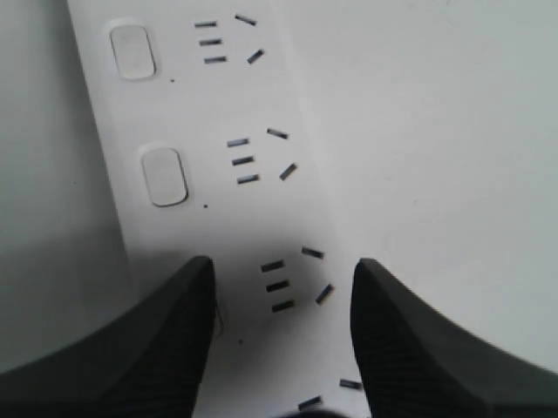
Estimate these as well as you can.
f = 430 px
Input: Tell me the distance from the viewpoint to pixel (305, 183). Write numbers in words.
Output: One hundred forty-four millimetres
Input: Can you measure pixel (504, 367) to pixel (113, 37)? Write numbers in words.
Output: One hundred thirty-four millimetres
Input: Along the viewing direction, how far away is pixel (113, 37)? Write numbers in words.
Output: One hundred thirty-six millimetres
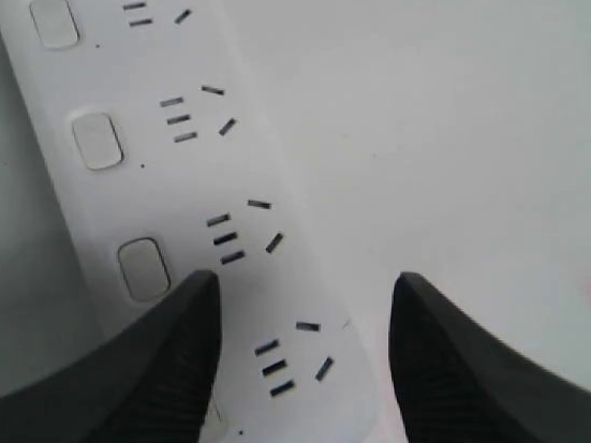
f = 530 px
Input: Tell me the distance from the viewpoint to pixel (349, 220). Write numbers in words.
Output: Two hundred twelve millimetres
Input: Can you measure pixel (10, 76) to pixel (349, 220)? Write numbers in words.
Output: One hundred thirty-four millimetres
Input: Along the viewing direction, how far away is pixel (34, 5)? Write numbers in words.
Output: One hundred sixty-six millimetres
